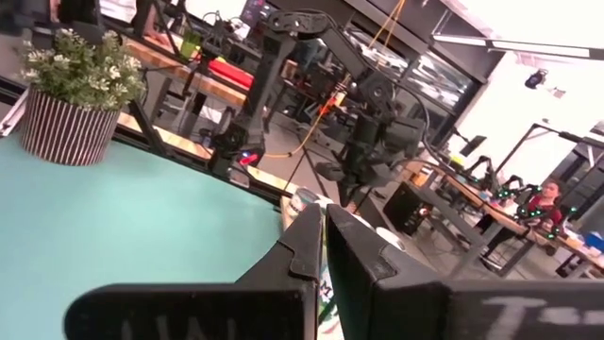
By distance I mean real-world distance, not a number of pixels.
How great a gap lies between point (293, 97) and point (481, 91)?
2.965 metres

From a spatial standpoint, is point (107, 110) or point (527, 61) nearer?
point (107, 110)

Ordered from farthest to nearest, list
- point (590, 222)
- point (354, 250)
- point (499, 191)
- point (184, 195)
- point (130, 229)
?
1. point (590, 222)
2. point (499, 191)
3. point (184, 195)
4. point (130, 229)
5. point (354, 250)

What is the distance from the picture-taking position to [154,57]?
1.612m

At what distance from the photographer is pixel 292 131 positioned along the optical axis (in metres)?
4.915

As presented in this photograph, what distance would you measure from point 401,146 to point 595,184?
4.720m

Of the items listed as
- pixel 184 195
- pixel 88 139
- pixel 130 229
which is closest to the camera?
pixel 130 229

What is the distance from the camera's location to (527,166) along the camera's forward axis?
141.45 inches

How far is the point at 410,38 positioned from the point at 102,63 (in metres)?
4.856

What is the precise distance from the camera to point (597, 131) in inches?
161.17

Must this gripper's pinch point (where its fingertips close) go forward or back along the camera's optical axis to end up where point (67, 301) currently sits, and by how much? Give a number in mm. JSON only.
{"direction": "forward", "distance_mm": 222}

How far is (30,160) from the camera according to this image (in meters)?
0.483

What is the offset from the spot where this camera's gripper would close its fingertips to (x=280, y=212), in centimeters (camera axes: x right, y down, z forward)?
(-5.8, 8.8, 64.6)

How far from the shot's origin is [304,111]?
4708 millimetres

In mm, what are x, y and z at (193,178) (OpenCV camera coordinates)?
(-239, 19, 691)

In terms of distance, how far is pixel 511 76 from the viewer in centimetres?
459.2

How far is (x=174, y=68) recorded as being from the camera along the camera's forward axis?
5.362 ft

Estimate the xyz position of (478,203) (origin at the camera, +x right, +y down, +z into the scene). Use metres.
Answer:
(1.813, 0.346, 3.105)

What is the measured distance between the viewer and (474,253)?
2976 mm

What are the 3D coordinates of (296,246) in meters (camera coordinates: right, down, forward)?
(-0.001, 0.018, 0.074)

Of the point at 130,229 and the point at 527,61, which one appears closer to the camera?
the point at 130,229

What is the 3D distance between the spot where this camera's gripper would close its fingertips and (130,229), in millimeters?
452

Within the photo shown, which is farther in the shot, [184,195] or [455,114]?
[455,114]

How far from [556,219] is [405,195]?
1.427m

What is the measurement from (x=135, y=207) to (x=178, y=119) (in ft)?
7.769

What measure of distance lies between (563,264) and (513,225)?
2.763m

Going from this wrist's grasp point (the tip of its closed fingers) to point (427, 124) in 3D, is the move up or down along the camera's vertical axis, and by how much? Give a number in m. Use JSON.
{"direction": "up", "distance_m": 0.105}
